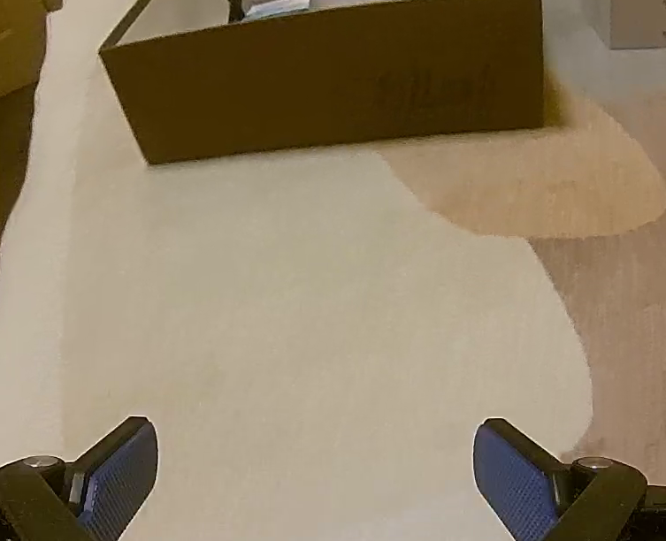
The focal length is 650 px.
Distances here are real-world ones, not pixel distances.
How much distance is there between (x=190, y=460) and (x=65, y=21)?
2.743 ft

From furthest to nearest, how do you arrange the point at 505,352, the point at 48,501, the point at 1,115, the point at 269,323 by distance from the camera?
the point at 1,115
the point at 269,323
the point at 505,352
the point at 48,501

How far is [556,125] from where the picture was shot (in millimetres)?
496

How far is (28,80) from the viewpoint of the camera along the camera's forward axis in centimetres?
198.7

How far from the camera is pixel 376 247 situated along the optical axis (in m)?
0.441

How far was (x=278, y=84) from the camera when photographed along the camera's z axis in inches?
19.42

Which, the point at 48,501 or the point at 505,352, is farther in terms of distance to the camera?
the point at 505,352

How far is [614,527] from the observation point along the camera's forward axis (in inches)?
2.92

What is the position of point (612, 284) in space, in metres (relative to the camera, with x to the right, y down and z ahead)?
(0.170, 0.008, 0.377)

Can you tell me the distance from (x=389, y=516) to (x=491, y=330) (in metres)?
0.126

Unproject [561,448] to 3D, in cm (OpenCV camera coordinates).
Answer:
(11.5, 9.0, 31.2)

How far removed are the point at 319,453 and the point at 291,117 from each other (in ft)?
0.917

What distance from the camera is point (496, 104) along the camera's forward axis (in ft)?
1.598

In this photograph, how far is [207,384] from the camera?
38.6cm

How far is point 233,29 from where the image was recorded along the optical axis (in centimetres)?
46.2

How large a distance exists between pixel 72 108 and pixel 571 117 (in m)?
0.525

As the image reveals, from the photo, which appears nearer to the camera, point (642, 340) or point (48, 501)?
point (48, 501)

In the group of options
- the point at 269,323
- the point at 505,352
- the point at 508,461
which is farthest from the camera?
the point at 269,323

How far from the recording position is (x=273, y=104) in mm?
508

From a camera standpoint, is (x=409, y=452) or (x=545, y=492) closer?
(x=545, y=492)

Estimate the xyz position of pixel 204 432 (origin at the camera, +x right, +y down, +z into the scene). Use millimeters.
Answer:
(-72, 92, 362)

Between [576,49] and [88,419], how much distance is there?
1.717 ft

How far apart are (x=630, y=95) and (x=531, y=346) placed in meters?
0.281
